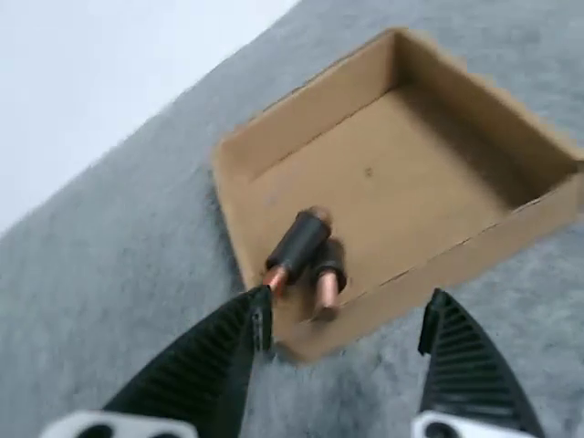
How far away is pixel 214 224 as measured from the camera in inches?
11.50

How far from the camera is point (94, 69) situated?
0.391 meters

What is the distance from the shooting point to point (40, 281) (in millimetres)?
344

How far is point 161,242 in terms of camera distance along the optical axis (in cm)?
30.5

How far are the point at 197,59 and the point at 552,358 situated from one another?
406mm

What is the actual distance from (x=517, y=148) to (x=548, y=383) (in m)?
0.106

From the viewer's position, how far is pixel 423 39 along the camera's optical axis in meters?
0.242

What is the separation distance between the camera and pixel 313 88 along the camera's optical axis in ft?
0.886

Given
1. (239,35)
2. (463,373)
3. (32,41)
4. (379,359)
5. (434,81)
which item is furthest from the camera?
(239,35)

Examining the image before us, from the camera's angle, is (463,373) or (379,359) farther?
(379,359)

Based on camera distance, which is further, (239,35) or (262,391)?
(239,35)

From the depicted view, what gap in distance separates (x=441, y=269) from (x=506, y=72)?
153mm

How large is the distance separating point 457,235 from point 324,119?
12.9 centimetres

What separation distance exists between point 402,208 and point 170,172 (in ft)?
0.709

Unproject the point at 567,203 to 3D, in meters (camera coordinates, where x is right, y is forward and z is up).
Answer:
(0.110, 0.172, 0.007)

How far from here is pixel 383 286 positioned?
174 mm

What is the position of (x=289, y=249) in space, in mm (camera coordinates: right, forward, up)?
(-6, 196, -14)

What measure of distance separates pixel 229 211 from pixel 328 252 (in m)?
0.064

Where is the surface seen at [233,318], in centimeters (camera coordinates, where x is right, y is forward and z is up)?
(-1.7, 10.2, -2.5)

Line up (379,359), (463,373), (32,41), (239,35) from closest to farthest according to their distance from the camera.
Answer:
(463,373) < (379,359) < (32,41) < (239,35)

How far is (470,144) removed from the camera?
0.234 meters

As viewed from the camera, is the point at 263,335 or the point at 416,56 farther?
the point at 416,56

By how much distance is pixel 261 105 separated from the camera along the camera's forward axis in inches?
14.12
